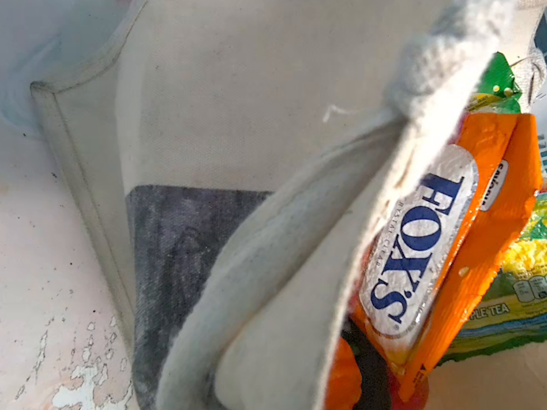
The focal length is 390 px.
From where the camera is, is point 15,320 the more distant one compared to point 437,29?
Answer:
Yes
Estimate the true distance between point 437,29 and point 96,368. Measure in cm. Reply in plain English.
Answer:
I get 27.8 cm.
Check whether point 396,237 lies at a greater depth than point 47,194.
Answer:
No
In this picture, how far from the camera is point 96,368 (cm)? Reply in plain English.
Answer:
26.2 cm or so.
